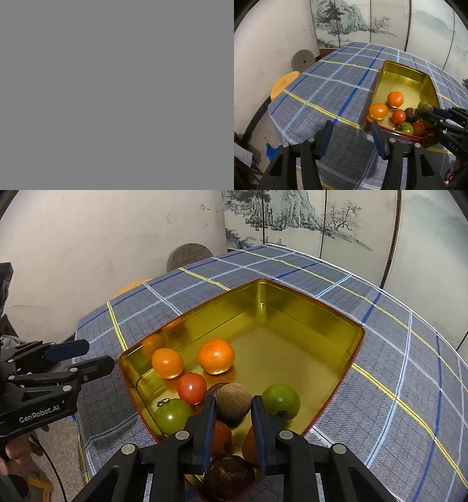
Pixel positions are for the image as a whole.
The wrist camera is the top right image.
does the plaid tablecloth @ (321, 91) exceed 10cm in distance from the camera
yep
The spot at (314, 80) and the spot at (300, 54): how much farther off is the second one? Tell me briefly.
by 87.0cm
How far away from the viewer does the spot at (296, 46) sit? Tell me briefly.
Roughly 110.5cm from the viewpoint.
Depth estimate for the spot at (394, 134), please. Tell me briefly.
12.4cm from the camera.
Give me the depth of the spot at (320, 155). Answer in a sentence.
It's about 6.3cm away.
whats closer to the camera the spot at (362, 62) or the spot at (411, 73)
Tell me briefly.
The spot at (411, 73).
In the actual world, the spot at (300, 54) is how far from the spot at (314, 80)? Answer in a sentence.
My estimate is 130.0cm.
